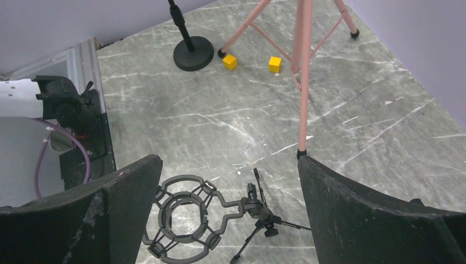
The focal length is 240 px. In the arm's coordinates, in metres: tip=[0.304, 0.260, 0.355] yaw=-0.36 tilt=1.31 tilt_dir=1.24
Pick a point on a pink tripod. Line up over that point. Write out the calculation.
Pink tripod: pixel (306, 53)
Going straight down, the gripper lands at: (249, 199)
Error right in the picture ≈ 0.094 m
Error up in the picture ≈ 0.224 m
Picture right, in the arm's axes = (cos(yaw), sin(yaw)) = (cos(-0.36), sin(-0.36)) = (0.936, -0.352)
Picture up, in the arm's axes = (-sin(yaw), cos(yaw)) = (0.352, 0.936)
Move = error right * picture right + error up * picture up = 0.094 * (0.936, -0.352) + 0.224 * (0.352, 0.936) = (0.167, 0.177) m
Goal = tip + move = (0.304, 0.260) + (0.167, 0.177) = (0.471, 0.437) m
Length of the move = sqrt(0.167^2 + 0.177^2) = 0.243 m
Lined up before moving (within 0.02 m)? 0.243 >= 0.02, so no
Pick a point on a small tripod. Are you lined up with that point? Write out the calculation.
Small tripod: pixel (254, 205)
Going straight down, the gripper lands at: (249, 199)
Error right in the picture ≈ 0.006 m
Error up in the picture ≈ -0.008 m
Picture right, in the arm's axes = (cos(yaw), sin(yaw)) = (cos(-0.36), sin(-0.36)) = (0.936, -0.352)
Picture up, in the arm's axes = (-sin(yaw), cos(yaw)) = (0.352, 0.936)
Move = error right * picture right + error up * picture up = 0.006 * (0.936, -0.352) + (-0.008) * (0.352, 0.936) = (0.003, -0.010) m
Goal = tip + move = (0.304, 0.260) + (0.003, -0.010) = (0.307, 0.250) m
Length of the move = sqrt(0.003^2 + (-0.010)^2) = 0.010 m
Lined up (within 0.02 m)? 0.010 < 0.02, so yes
